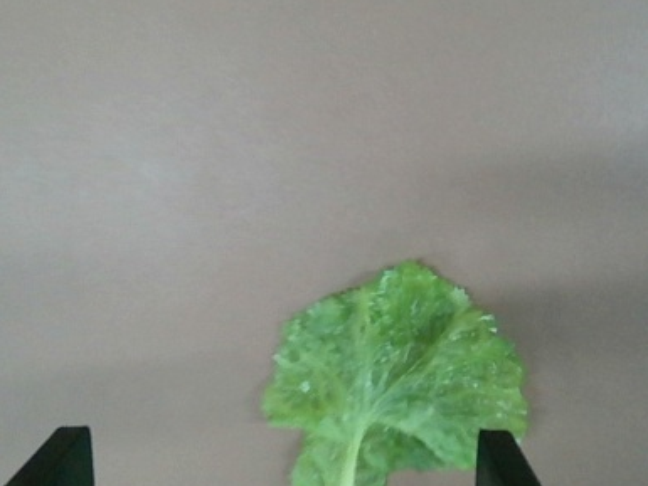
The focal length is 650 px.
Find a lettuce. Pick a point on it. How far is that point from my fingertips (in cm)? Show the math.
Where the fingertips would meet: at (284, 465), depth: about 16.4 cm
Lettuce: at (393, 370), depth: about 32.5 cm
Ahead = object depth - fingertip depth = 32.5 - 16.4 = 16.1 cm
Right of the fingertips: about 4.4 cm
Down from the fingertips: about 1.3 cm
Straight-line distance = sqrt(ahead^2 + right^2 + down^2) = sqrt(16.1^2 + 4.4^2 + 1.3^2) = 16.7 cm
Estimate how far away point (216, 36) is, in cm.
33.6
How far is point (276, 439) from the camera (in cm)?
34.9
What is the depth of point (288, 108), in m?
0.34
